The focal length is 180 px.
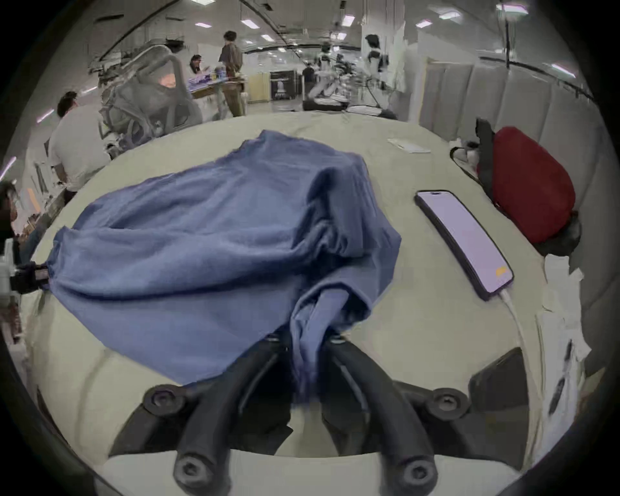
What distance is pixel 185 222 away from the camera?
0.170 meters

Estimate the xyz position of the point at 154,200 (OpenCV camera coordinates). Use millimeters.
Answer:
(-216, -66, 189)

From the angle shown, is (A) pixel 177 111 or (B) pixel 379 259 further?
(A) pixel 177 111

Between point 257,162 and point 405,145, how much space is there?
36.5 centimetres

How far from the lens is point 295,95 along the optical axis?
4509 mm

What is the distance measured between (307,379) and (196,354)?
3.08 inches

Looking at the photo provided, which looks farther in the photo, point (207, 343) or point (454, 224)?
point (454, 224)

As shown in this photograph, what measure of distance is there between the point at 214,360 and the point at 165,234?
0.140 m

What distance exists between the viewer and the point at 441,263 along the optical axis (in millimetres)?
147

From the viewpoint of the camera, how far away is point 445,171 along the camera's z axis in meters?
0.284

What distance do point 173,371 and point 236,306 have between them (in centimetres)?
7.1

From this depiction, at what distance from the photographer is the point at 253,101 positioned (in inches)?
178.42

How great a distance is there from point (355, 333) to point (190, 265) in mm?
129

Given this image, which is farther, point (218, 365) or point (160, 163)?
point (160, 163)

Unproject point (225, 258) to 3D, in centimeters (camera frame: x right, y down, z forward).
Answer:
(-6.1, 0.7, 12.3)

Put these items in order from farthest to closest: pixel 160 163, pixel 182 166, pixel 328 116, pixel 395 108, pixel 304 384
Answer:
pixel 395 108, pixel 328 116, pixel 160 163, pixel 182 166, pixel 304 384

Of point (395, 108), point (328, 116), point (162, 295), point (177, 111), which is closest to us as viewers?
point (162, 295)

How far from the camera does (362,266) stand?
0.426 ft

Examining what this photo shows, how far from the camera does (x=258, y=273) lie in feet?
0.424

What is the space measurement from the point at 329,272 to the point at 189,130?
101.8cm

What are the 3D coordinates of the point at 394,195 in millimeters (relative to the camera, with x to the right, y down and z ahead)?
(109, -69, 217)

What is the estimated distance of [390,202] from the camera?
8.09 inches

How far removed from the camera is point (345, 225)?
129 millimetres
